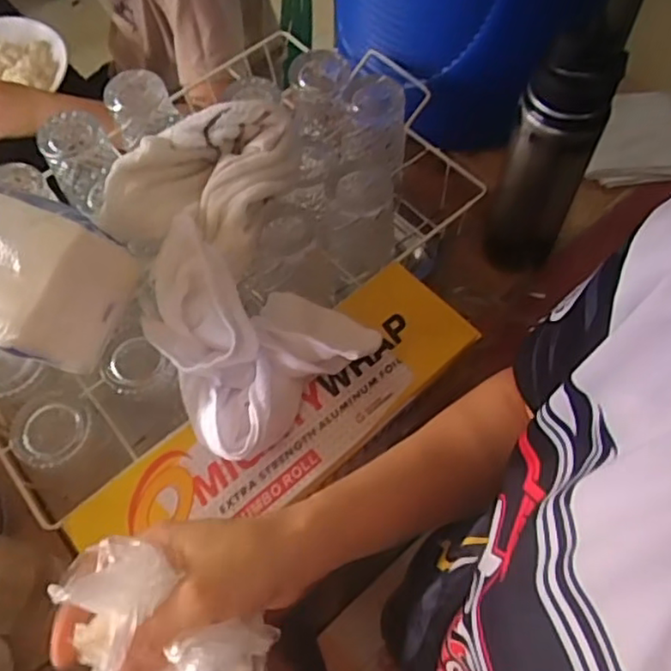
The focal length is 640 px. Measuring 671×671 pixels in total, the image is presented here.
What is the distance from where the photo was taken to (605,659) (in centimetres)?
23.6

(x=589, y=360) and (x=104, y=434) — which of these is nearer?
(x=589, y=360)

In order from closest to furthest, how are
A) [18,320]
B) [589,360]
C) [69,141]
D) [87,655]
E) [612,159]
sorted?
[589,360]
[87,655]
[18,320]
[69,141]
[612,159]

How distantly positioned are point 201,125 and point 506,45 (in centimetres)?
38.6

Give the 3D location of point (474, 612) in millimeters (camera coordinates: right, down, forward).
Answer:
(63, 126, 290)

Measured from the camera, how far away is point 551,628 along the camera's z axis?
0.254m

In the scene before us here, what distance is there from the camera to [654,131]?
77.5 cm

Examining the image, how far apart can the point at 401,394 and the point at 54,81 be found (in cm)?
78.4

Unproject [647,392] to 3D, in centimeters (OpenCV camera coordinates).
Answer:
(12.3, 2.2, 25.1)

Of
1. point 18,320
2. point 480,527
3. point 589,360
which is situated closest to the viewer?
point 589,360

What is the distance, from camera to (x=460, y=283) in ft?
2.256

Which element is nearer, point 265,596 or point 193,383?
point 265,596

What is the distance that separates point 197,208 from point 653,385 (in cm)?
38.8

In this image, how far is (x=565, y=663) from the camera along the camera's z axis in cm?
24.7

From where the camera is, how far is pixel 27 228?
42.9cm

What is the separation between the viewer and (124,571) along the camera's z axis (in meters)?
0.326

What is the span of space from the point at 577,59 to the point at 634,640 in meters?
0.431

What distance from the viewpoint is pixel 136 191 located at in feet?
1.710

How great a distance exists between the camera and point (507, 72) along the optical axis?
0.736 meters

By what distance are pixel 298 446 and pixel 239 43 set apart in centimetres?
61.2

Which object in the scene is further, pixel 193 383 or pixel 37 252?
pixel 193 383

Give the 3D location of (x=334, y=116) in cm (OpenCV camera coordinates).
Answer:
(-0.1, -22.8, 66.3)

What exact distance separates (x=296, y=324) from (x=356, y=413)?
8.8cm
